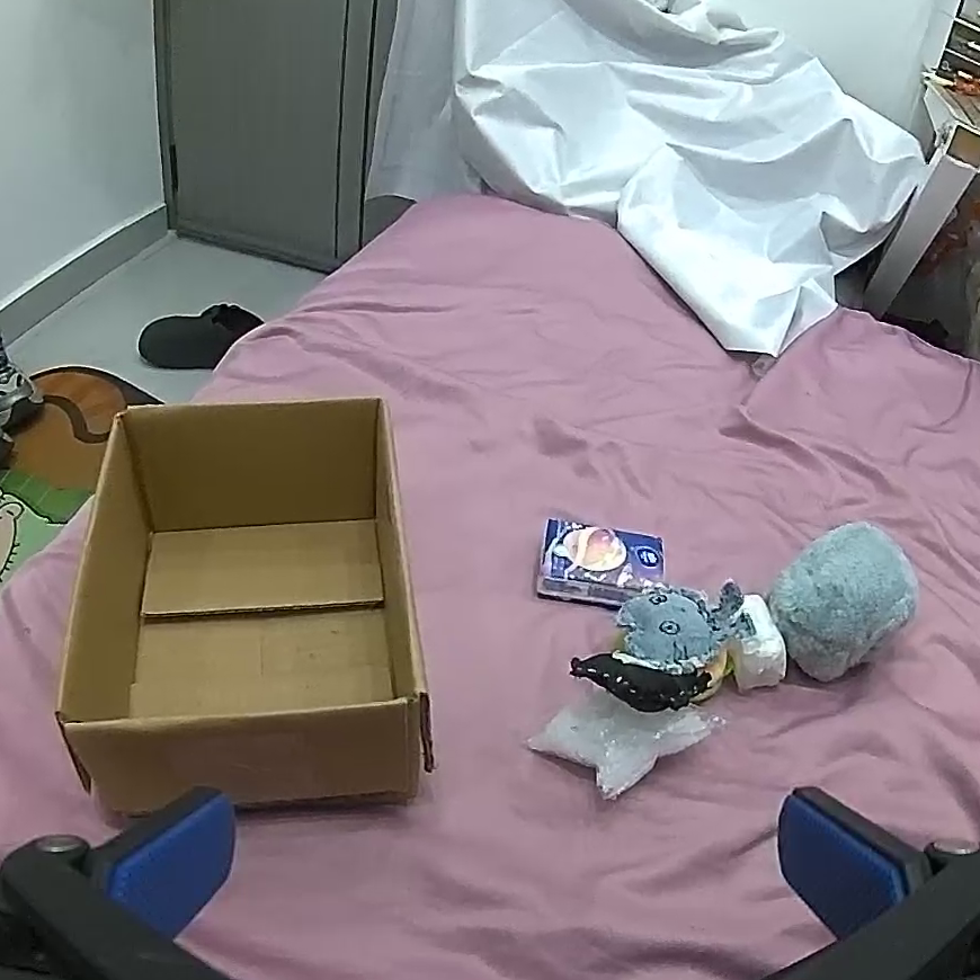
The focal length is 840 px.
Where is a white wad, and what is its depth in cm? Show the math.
Pixel: (756, 641)
Edge pixels: (747, 594), (762, 687)
Size in the image = sqrt((762 - 747)**2 + (687 - 594)**2) = 94 px
Physical size ~ 4.9 cm
Distance from the camera = focal length * physical size / size in the image = 840 * 4.9 / 94 = 43.8 cm
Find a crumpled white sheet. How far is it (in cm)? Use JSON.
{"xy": [630, 100], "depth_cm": 82.1}
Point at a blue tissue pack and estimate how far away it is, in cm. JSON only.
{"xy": [599, 562], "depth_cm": 45.7}
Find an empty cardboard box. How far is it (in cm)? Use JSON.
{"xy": [249, 620], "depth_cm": 42.9}
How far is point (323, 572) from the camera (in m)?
0.45
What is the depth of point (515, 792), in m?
0.39
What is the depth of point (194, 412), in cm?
40.5
